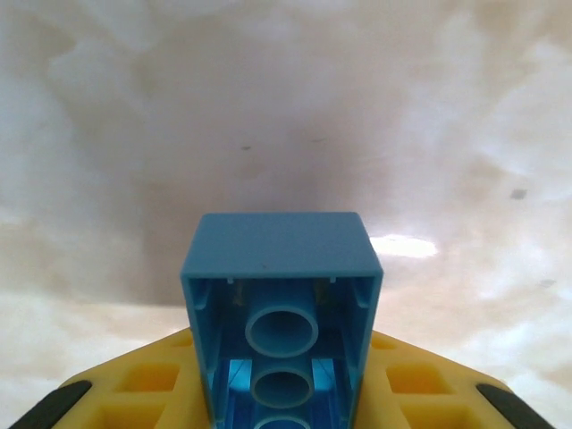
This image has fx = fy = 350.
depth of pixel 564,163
~9.4 cm
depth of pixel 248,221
~7.4 cm
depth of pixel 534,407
~14.1 cm
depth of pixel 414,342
~11.9 cm
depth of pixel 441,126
~8.7 cm
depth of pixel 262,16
~7.3 cm
